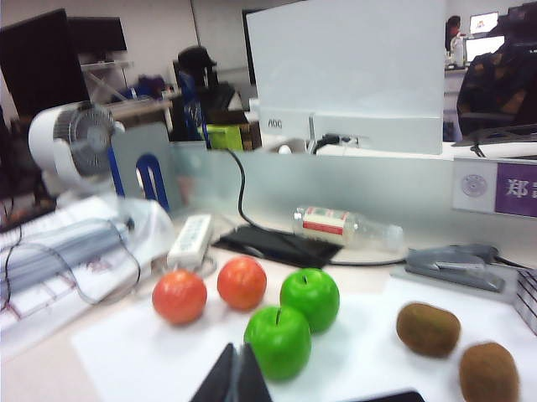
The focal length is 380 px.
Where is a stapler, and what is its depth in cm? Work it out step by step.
Pixel: (457, 264)
Endpoints: (453, 282), (461, 245)
Span in the image = √((461 − 453)² + (282 − 245)²) = 38 px
Real span ≈ 5.7 cm
Depth = focal length × real span / span in the image = 380 × 5.7 / 38 = 57.0 cm
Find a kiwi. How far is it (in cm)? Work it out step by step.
Pixel: (428, 328)
Endpoints: (419, 353), (434, 307)
Span in the image = √((434 − 419)² + (353 − 307)²) = 48 px
Real span ≈ 5.5 cm
Depth = focal length × real span / span in the image = 380 × 5.5 / 48 = 43.5 cm
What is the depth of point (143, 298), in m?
0.652
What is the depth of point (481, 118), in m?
1.795
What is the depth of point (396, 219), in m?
0.692
